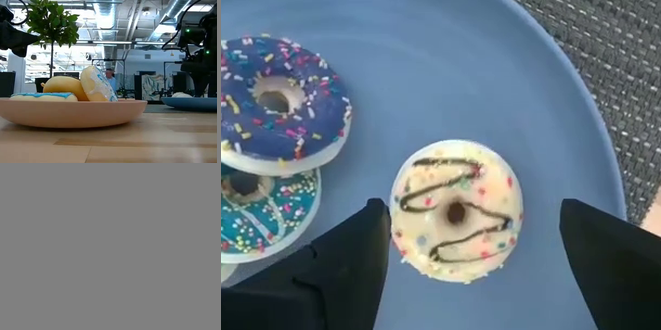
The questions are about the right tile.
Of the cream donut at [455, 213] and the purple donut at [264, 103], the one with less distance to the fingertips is the cream donut.
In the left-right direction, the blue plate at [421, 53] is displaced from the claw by 1.8 cm left.
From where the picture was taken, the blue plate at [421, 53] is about 12.9 cm away.
